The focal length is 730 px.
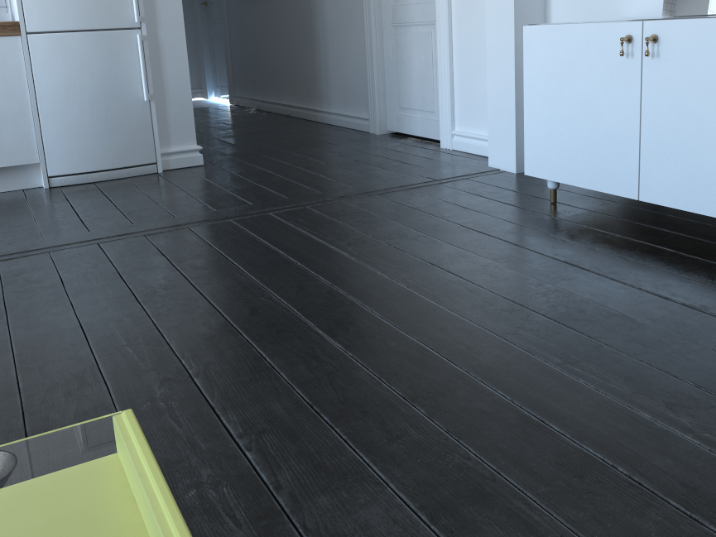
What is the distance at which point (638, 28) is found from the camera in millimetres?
2326

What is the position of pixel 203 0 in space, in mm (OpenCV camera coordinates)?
(-1832, -3156, 8355)

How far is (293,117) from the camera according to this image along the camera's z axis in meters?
6.47

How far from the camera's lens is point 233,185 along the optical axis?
3722mm

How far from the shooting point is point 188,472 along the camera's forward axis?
1.35 meters

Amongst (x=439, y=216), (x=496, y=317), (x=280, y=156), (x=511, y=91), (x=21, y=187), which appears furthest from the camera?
(x=280, y=156)

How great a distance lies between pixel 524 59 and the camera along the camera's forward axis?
2.85 metres

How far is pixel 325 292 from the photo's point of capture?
85.5 inches

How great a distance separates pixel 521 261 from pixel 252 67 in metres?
5.51

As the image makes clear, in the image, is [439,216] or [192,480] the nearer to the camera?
[192,480]

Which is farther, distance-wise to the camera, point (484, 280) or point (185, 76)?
point (185, 76)

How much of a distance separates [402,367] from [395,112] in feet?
11.8

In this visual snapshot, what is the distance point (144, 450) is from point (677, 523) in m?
0.85

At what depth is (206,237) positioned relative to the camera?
2.82 m

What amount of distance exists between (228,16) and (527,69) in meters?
5.49

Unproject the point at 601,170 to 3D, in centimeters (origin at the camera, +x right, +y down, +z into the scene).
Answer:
(89, -36, 262)

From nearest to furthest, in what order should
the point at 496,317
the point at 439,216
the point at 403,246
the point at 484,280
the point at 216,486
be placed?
the point at 216,486 → the point at 496,317 → the point at 484,280 → the point at 403,246 → the point at 439,216

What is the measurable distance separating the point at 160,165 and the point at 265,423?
9.78ft

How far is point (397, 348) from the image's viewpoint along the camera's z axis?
5.83 ft

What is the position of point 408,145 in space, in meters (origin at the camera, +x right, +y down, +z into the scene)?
(0.33, -0.79, 4.64)

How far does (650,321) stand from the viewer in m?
1.84

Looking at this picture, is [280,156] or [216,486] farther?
[280,156]

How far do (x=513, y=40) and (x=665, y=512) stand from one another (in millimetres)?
2695
